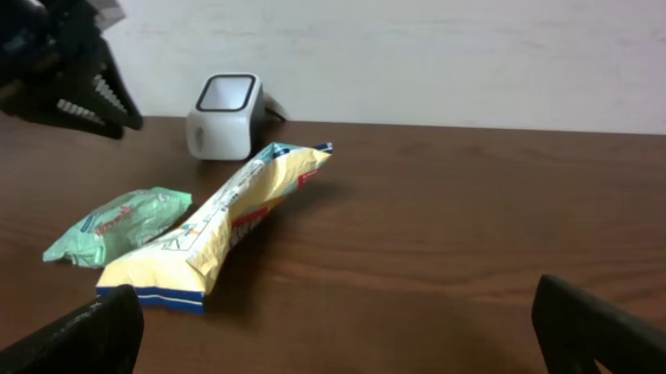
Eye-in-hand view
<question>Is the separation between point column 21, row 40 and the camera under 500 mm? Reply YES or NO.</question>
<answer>YES.</answer>
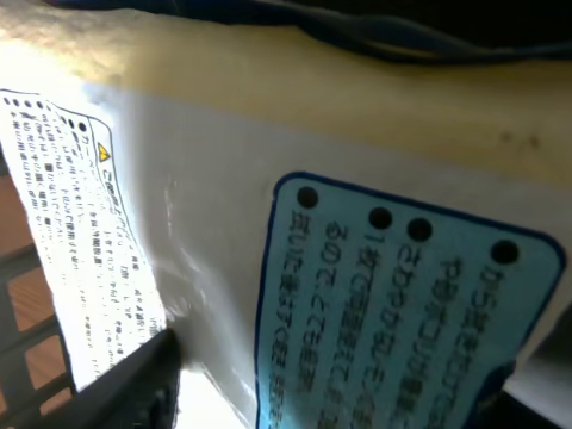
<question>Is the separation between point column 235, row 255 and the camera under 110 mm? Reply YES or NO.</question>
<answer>YES.</answer>
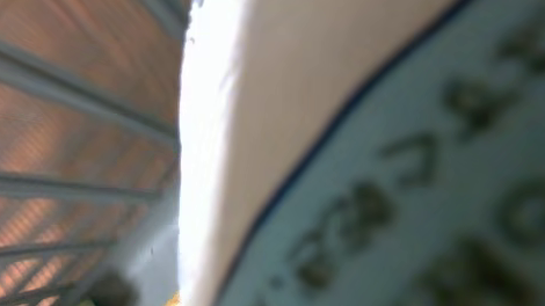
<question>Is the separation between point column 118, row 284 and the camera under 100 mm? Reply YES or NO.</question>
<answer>NO.</answer>
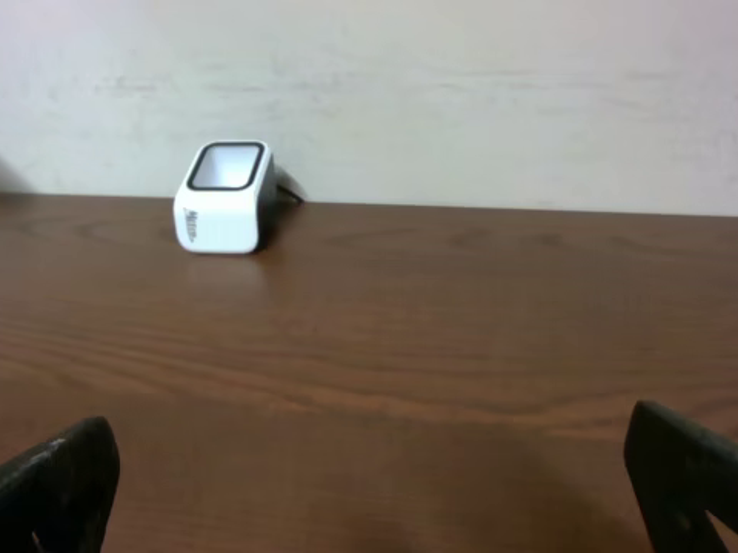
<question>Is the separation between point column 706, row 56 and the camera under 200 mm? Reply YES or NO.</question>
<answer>NO.</answer>
